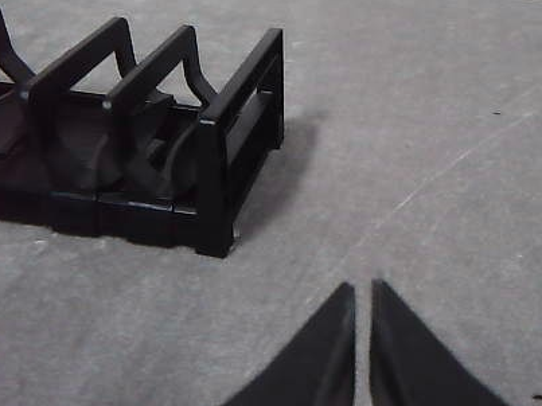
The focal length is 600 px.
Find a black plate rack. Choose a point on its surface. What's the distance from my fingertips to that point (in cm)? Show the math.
Where the fingertips would meet: at (365, 302), depth ≈ 12.3 cm
Black plate rack: at (132, 164), depth ≈ 29.6 cm
Ahead = object depth - fingertip depth = 29.6 - 12.3 = 17.3 cm
Right of the fingertips ≈ -11.2 cm
Down from the fingertips ≈ -2.6 cm
Total distance = √(ahead² + right² + down²) = √(17.3² + (-11.2)² + (-2.6)²) = 20.8 cm
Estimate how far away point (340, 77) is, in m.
0.487
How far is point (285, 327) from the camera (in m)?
0.270
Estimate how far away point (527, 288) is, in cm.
30.1
